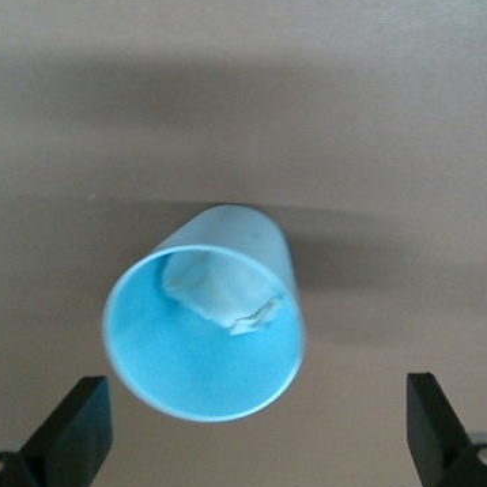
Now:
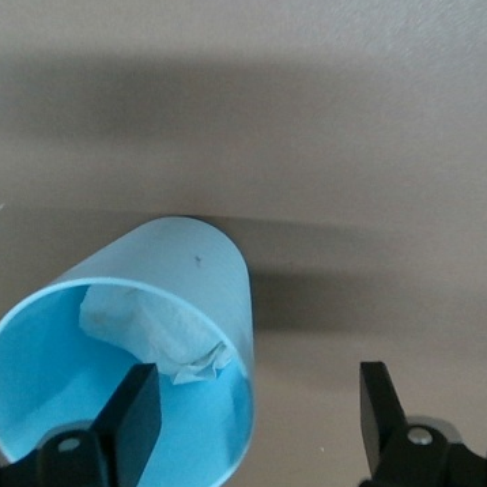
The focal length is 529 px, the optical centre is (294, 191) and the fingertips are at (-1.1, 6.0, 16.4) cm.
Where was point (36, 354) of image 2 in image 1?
[135, 309]
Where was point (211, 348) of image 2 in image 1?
[261, 306]
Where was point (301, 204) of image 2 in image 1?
[328, 192]
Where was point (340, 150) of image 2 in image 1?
[359, 146]
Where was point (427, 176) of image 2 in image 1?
[434, 166]
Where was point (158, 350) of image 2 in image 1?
[220, 308]
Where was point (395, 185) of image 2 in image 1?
[406, 174]
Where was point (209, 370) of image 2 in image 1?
[260, 323]
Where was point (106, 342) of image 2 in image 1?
[182, 303]
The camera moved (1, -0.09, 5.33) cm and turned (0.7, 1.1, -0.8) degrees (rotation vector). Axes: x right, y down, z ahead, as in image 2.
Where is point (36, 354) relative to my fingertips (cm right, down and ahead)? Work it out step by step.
Match in image 1: (135, 309)
Lens distortion: small
Without the rotation = (135, 309) rotated by (-0.7, -1.1, 0.8) degrees = (122, 314)
Disparity in x = 122 - 36 = 86 px
Pixels from centre = 122 - 294 = -172 px
Depth = (focal length * move right - pixels from centre * move ahead) / disparity = (529 * 1 - (-172) * 5.33) / 86 = (529 - (-916.76)) / 86 = 1445.76 / 86 = 16.8 cm
Right of the camera ≈ -8.4 cm
Down from the camera ≈ 5.3 cm
Offset = (right, down, depth) - fingertips = (-8.4, 5.3, 16.8) - (-1.1, 6.0, 16.4) = (-7.3, -0.7, 0.4) cm
Between the fingers? no
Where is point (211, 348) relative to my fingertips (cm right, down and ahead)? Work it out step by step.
Match in image 1: (261, 306)
Lens distortion: small
Without the rotation = (261, 306) rotated by (-0.7, -1.1, 0.8) degrees = (249, 312)
Disparity in x = 249 - 211 = 38 px
Pixels from centre = 249 - 294 = -45 px
Depth = (focal length * move right - pixels from centre * move ahead) / disparity = (529 * 1 - (-45) * 5.33) / 38 = (529 - (-239.85)) / 38 = 768.85 / 38 = 20.2 cm
Right of the camera = (x - centre x) * depth / focal length = (211 - 294) * 20.2 / 529 = -3.2 cm
Down from the camera = (y - centre y) * depth / focal length = (348 - 191) * 20.2 / 529 = 6.0 cm
Offset = (right, down, depth) - fingertips = (-3.2, 6.0, 20.2) - (-1.1, 6.0, 16.4) = (-2.1, 0.0, 3.8) cm
Between the fingers? no
